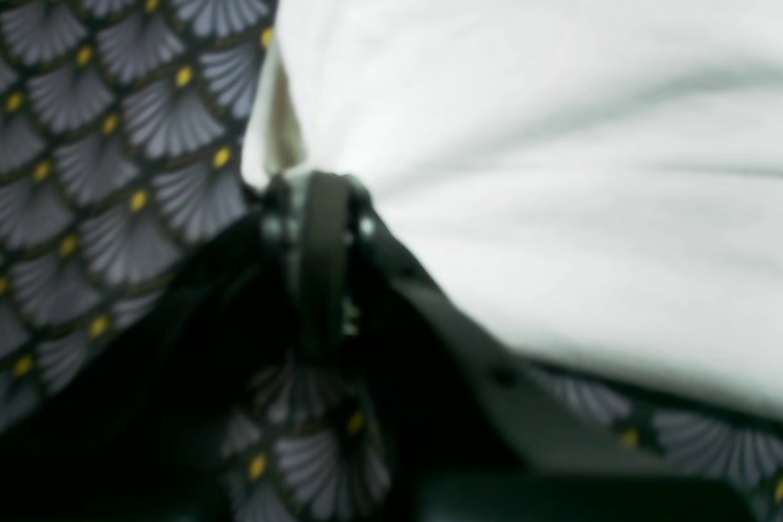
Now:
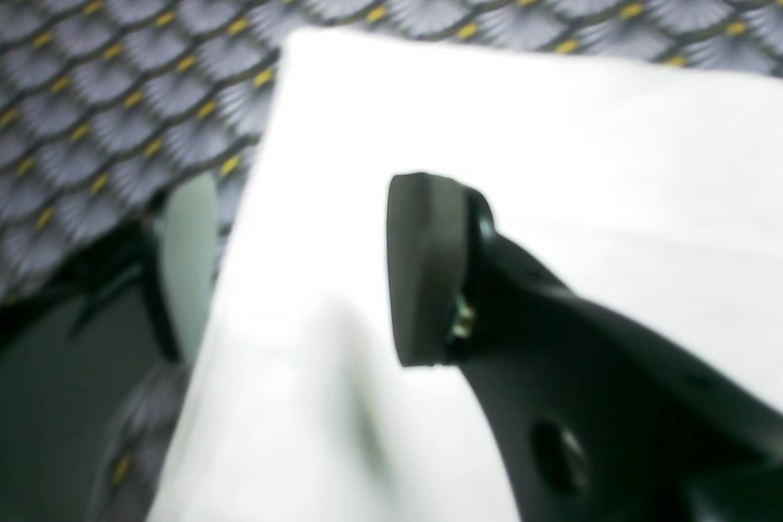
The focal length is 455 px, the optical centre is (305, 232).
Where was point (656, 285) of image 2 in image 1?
out of view
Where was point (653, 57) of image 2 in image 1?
out of view
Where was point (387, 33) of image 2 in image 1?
out of view
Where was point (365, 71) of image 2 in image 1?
out of view
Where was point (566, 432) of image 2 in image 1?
on the gripper
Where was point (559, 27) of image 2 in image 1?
out of view
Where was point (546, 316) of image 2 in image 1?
on the gripper
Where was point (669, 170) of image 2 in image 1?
out of view
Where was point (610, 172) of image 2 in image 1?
out of view
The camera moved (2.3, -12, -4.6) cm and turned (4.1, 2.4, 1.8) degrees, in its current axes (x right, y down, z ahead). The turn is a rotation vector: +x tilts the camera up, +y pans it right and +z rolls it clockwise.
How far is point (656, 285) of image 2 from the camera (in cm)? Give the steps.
Match in image 1: out of view, so can't triangulate
Depth by eye ≈ 16.2 cm
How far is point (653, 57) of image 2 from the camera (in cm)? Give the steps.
Match in image 1: out of view, so can't triangulate
Depth by eye ≈ 17.6 cm
